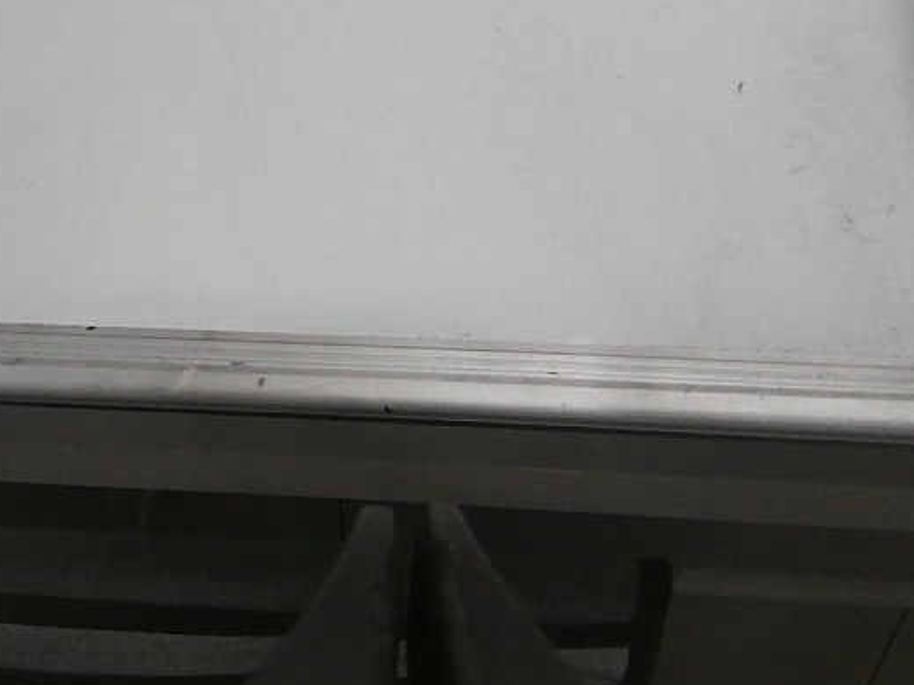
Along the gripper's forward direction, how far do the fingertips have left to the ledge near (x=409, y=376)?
10.9 centimeters

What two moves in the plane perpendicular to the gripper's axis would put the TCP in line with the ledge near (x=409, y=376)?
right by 0.2 centimeters, down by 2.0 centimeters

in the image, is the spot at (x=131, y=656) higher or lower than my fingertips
lower

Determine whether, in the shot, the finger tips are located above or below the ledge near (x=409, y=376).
below

